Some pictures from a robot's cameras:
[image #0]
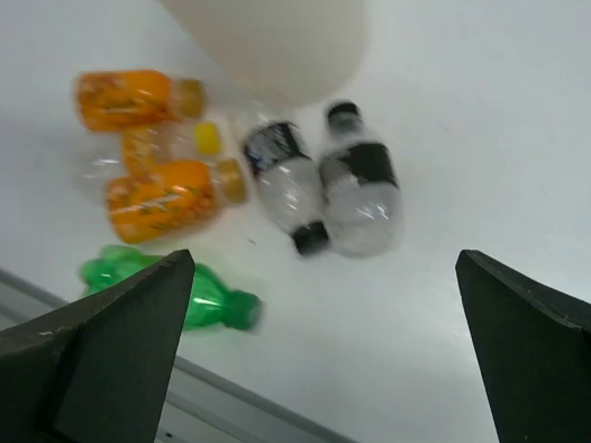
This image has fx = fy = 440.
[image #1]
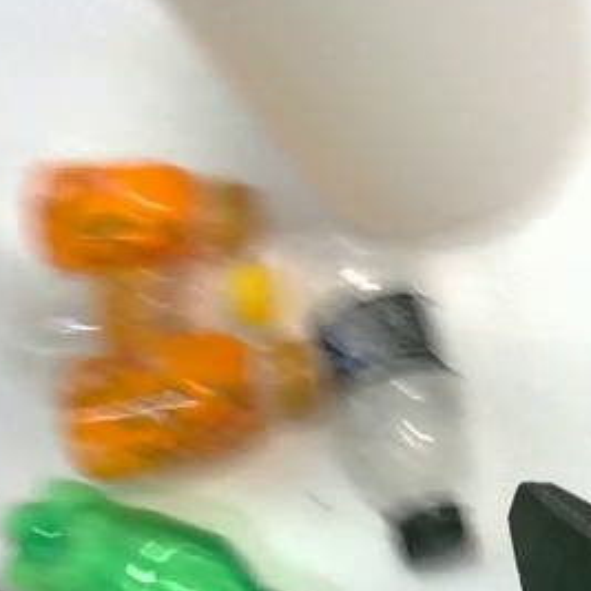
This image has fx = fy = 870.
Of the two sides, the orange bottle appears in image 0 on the left.
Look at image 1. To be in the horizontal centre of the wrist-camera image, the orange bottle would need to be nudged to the right.
